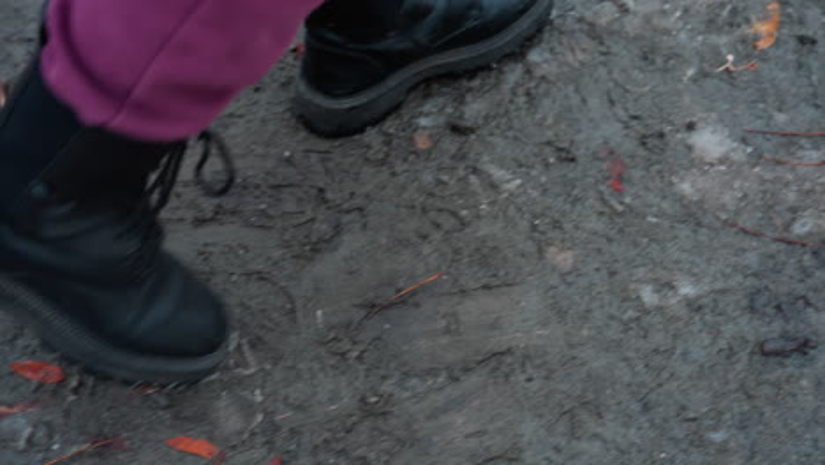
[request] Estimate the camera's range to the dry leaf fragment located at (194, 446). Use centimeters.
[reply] 110.6
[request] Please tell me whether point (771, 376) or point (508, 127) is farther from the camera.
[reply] point (508, 127)
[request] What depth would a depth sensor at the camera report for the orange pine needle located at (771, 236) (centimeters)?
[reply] 123.1
